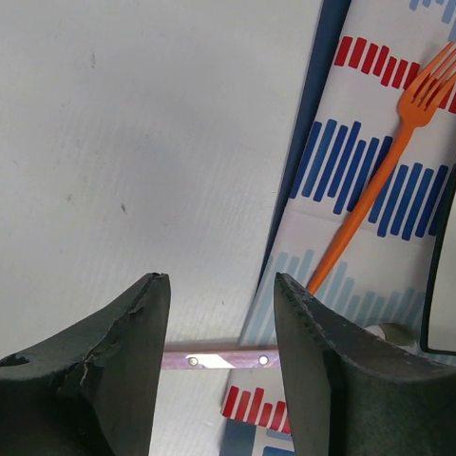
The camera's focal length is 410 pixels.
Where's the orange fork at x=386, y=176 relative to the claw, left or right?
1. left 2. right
2.
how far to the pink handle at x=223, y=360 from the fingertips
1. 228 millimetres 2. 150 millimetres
2.
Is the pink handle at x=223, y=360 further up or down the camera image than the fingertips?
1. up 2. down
2.
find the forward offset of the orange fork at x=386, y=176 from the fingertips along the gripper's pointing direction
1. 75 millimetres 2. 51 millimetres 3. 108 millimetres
3.
